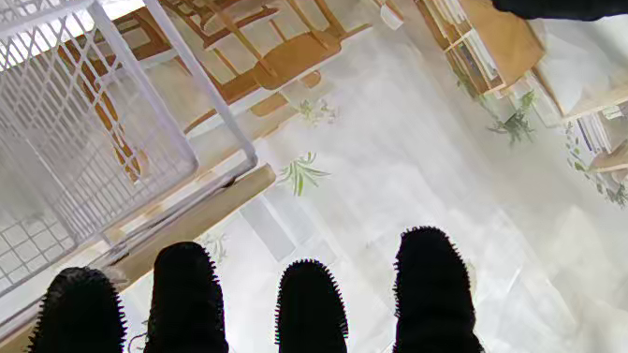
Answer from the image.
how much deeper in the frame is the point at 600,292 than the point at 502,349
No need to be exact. 18 cm
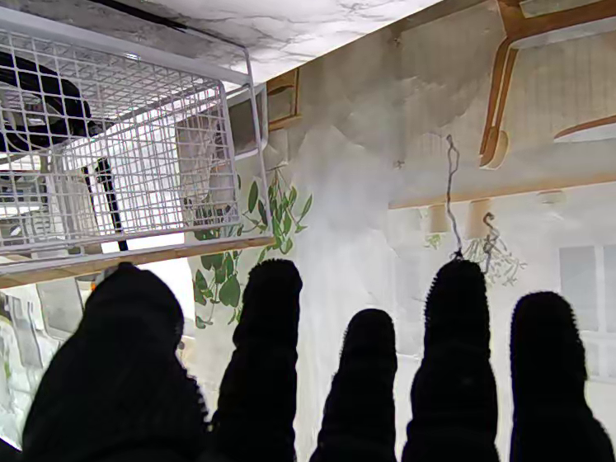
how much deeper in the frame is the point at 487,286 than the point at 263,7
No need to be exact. 19 cm
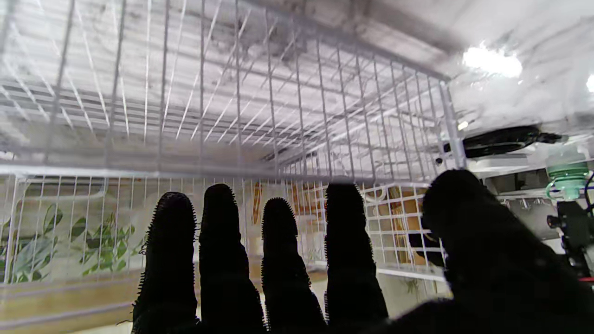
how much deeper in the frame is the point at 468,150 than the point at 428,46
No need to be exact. 27 cm
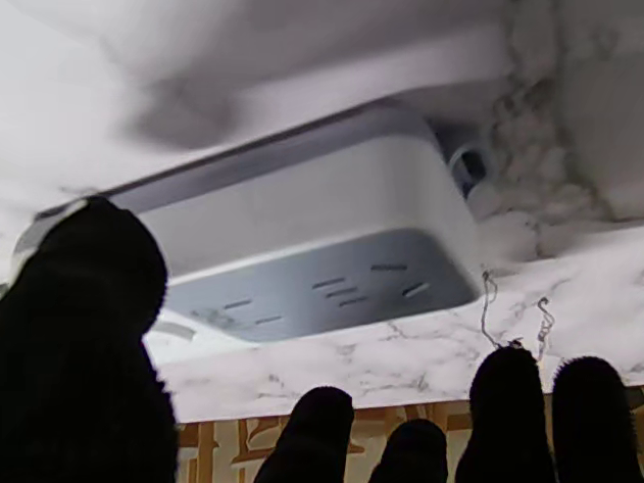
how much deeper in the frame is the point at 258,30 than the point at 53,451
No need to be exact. 4 cm
